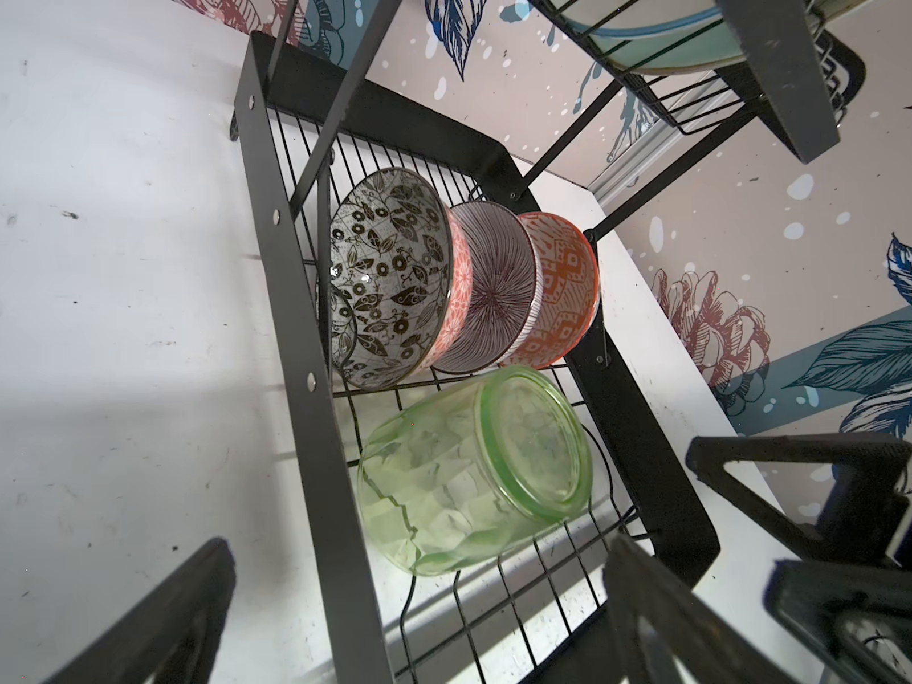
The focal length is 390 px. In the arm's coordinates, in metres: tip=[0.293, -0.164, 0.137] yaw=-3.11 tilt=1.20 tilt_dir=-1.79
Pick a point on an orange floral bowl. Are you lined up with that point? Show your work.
Orange floral bowl: pixel (569, 267)
Spot straight below the gripper: (269, 604)
Offset right in the picture ≈ 0.147 m
Offset up in the picture ≈ 0.192 m
Picture right, in the arm's axes = (cos(yaw), sin(yaw)) = (cos(-3.11), sin(-3.11)) = (-1.000, -0.032)
Picture up, in the arm's axes = (-sin(yaw), cos(yaw)) = (0.032, -1.000)
Move = offset right · picture right + offset up · picture up = 0.147 · (-1.000, -0.032) + 0.192 · (0.032, -1.000) = (-0.141, -0.197) m
Goal = tip + move = (0.293, -0.164) + (-0.141, -0.197) = (0.152, -0.361) m
Length of the move = √((-0.141)² + (-0.197)²) = 0.242 m
Lined up (within 0.02 m)? 0.242 ≥ 0.02, so no
